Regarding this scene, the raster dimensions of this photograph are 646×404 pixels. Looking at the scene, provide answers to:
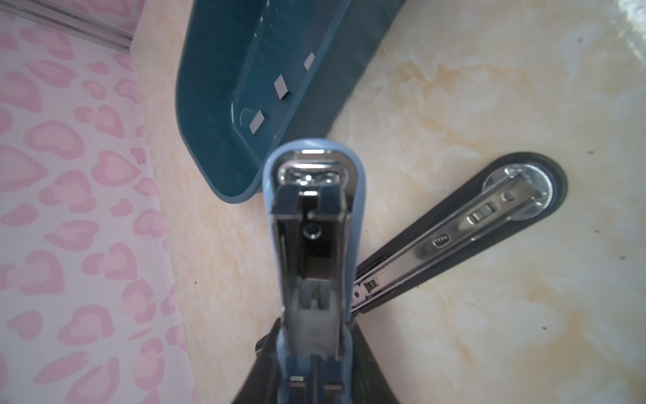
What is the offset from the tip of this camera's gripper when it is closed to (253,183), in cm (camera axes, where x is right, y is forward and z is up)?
(-4.5, 7.4, 6.3)

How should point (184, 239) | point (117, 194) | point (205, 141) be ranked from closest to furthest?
point (205, 141) < point (184, 239) < point (117, 194)

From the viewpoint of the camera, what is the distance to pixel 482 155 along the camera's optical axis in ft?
0.449

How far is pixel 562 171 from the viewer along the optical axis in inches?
4.52

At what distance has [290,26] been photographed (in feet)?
0.713

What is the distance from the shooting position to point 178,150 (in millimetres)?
395

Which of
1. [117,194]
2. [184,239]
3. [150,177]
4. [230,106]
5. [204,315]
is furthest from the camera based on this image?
[150,177]

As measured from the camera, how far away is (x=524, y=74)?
0.124 meters

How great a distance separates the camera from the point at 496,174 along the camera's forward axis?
12.6 cm

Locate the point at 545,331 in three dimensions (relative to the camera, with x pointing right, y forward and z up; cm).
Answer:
(12.8, 12.5, -6.7)

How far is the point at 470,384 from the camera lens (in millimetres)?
148

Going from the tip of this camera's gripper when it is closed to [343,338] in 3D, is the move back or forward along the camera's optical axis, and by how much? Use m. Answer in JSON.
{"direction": "back", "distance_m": 0.020}

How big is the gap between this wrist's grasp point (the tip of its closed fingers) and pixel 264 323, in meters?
0.213

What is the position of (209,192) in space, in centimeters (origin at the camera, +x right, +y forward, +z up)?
(-15.8, 33.9, 1.3)

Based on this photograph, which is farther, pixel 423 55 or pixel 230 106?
pixel 230 106

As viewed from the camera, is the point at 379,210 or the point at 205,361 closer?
the point at 379,210

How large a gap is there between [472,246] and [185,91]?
0.287m

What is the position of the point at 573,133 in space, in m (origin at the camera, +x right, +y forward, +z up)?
(0.131, 0.114, 0.032)

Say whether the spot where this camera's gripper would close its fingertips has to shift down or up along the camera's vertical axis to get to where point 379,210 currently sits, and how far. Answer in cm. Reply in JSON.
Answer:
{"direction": "up", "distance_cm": 4.4}

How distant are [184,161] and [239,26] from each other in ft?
0.771

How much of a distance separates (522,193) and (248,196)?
0.529ft

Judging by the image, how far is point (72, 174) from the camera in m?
0.413

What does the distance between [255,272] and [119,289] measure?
317 mm

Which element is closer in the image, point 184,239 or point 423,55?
point 423,55

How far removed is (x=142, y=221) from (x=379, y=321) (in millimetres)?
502

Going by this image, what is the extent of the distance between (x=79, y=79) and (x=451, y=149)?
2.230 feet

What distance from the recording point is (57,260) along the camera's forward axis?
36.8 cm
